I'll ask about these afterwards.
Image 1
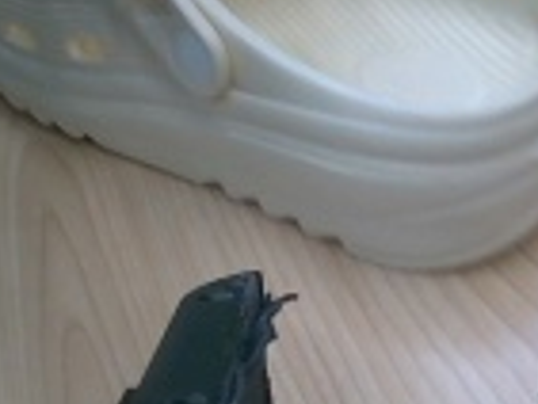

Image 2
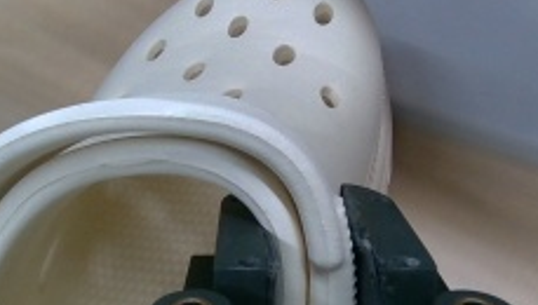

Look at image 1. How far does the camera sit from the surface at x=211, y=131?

The camera is 24.9 centimetres from the surface at x=211, y=131.

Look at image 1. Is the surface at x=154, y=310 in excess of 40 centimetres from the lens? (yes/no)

No

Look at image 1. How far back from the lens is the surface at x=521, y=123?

Depth: 20.0 centimetres.

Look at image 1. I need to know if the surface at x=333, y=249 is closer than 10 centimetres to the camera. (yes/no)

No

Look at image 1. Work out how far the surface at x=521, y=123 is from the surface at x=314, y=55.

~8.3 centimetres

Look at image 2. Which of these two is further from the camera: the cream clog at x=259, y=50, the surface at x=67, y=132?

The cream clog at x=259, y=50 is the farther one.

